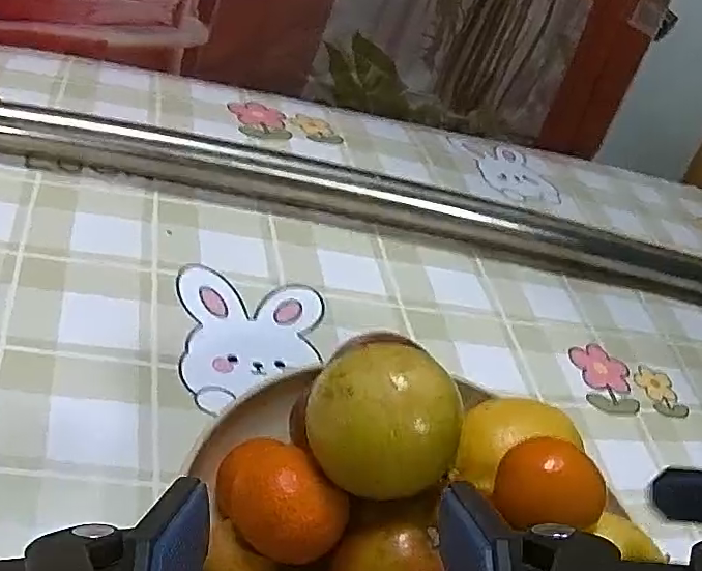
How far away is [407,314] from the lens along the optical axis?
0.415 m

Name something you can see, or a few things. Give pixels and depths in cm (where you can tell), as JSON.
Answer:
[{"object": "long metal pole", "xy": [337, 177], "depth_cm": 45.8}, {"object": "cream plate", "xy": [233, 431]}]

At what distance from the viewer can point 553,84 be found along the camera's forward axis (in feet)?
2.962

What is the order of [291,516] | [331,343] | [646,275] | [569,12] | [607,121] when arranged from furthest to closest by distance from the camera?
[607,121], [569,12], [646,275], [331,343], [291,516]

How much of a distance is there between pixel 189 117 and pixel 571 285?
278 millimetres

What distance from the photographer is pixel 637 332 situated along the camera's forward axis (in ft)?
1.597

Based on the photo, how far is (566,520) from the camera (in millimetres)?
233

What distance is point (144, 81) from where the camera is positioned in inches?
21.07

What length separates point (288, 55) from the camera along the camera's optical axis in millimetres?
803

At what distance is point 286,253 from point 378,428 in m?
0.218

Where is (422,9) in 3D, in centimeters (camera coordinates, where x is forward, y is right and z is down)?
(80.1, 7.9, -29.8)

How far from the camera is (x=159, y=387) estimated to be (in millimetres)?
320

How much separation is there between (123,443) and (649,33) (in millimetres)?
849

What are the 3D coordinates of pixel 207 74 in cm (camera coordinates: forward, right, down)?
(79.3, -15.1, -22.5)

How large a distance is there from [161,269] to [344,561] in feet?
0.646

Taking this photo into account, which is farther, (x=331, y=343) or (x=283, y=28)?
(x=283, y=28)

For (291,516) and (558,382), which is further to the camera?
(558,382)

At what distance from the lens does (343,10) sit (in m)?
0.781
